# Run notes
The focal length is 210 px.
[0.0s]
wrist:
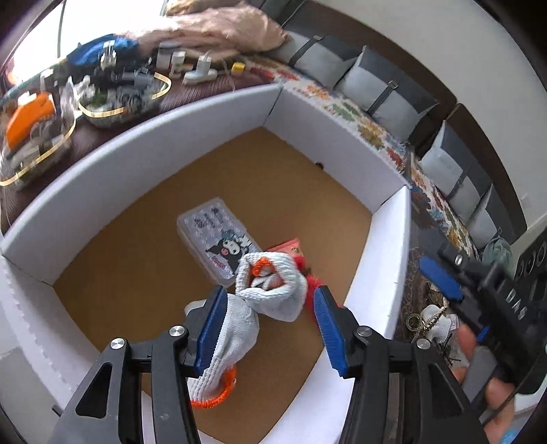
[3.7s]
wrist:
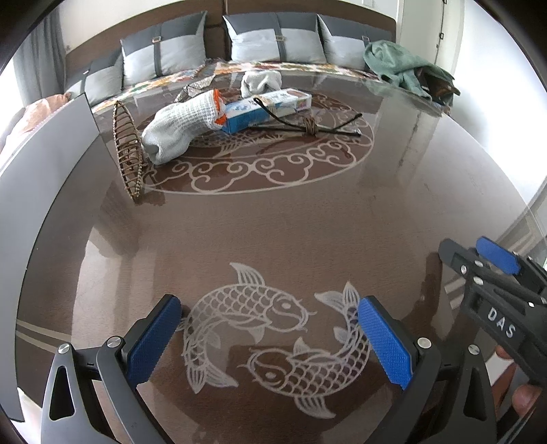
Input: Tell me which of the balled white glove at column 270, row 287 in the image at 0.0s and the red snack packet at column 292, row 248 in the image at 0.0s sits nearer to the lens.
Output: Pretty sure it's the balled white glove.
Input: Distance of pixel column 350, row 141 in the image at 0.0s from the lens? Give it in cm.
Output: 31.9 centimeters or so.
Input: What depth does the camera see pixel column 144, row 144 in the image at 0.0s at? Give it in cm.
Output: I'd say 17.3 centimeters.
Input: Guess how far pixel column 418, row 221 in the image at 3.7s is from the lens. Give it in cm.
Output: 15.0 centimeters from the camera.
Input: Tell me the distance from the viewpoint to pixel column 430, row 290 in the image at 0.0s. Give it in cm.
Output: It's about 37.4 centimeters away.
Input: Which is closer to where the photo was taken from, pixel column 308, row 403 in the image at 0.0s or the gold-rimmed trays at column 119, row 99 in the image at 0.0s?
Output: Pixel column 308, row 403 in the image at 0.0s is closer to the camera.
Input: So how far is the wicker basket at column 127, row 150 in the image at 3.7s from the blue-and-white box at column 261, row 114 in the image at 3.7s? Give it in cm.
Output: Roughly 15.7 centimeters.
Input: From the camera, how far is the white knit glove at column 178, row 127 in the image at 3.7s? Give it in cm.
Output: Depth: 16.5 centimeters.
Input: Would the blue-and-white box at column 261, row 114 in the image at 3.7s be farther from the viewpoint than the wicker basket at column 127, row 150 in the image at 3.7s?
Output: Yes.
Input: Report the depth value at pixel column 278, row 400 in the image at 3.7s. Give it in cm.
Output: The depth is 8.4 centimeters.
